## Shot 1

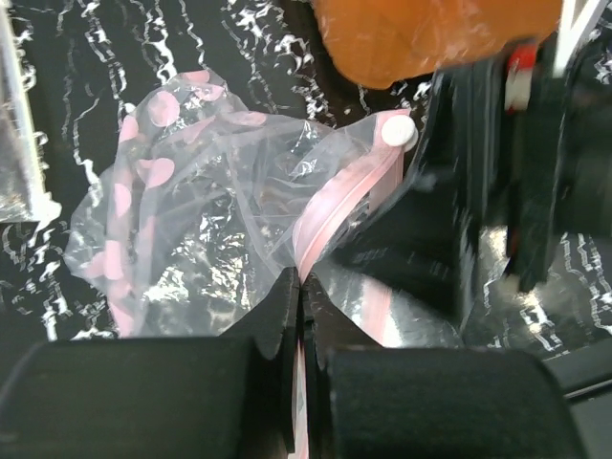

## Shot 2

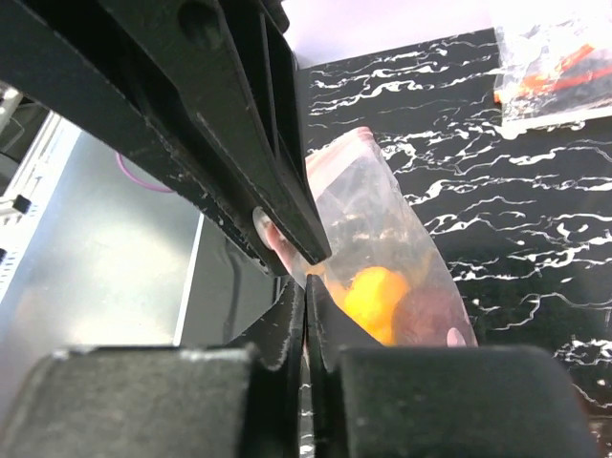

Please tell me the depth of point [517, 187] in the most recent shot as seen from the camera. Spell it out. eighteen inches
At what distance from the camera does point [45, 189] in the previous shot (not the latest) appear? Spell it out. fifteen inches
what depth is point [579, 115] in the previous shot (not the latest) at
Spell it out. five inches
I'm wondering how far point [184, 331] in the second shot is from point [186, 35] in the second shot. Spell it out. eighteen inches
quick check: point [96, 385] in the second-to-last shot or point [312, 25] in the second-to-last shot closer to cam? point [96, 385] in the second-to-last shot
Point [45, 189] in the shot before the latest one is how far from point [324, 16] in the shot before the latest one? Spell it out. thirteen inches
